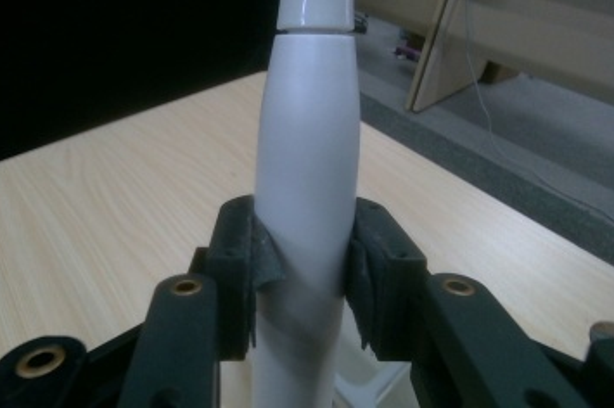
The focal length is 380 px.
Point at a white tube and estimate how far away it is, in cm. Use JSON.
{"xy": [308, 120], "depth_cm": 8.1}
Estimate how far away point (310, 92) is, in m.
0.080
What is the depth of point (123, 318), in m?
0.304
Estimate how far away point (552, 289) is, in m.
0.331
